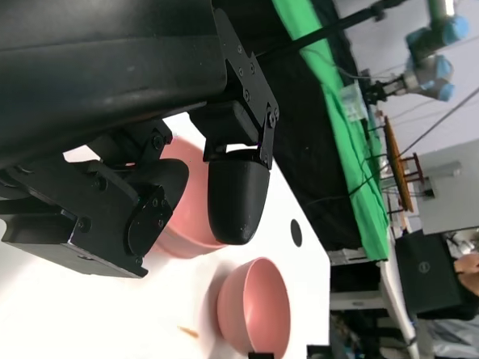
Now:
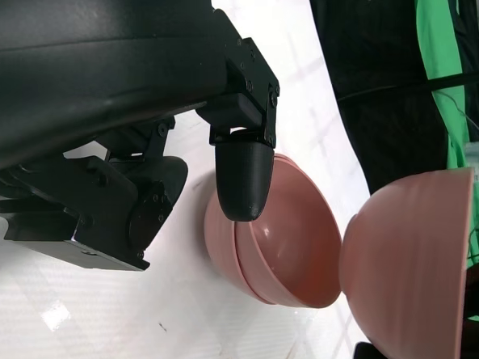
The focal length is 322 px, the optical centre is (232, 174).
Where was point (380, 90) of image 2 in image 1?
[258, 57]
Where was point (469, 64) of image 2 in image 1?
[325, 18]
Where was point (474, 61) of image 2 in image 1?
[328, 16]
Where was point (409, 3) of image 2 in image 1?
out of view
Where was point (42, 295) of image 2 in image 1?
out of view
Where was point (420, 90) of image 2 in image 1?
[290, 51]
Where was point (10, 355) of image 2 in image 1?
out of view
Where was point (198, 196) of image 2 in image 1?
hidden
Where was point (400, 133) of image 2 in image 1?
[284, 92]
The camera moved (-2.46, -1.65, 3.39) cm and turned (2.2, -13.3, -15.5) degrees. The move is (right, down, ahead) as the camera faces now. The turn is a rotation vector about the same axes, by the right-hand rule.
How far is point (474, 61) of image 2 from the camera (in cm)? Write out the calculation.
Match in image 1: (328, 16)
Lens distortion: small
Without the rotation = (328, 16) rotated by (-2.2, 13.3, 15.5) degrees = (457, 58)
Shift in x = 457 - 474 = -17 px
Pixels from centre = 457 - 232 = 225 px
Depth = (focal length × move right - pixels from centre × move ahead) / shift = (322 × (-2.46) - 225 × 3.39) / (-17) = (-792.12 - 762.75) / (-17) = -1554.87 / (-17) = 91.5 cm
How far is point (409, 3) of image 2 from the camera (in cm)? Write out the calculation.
Match in image 1: out of view, so can't triangulate
Estimated depth ≈ 64.4 cm
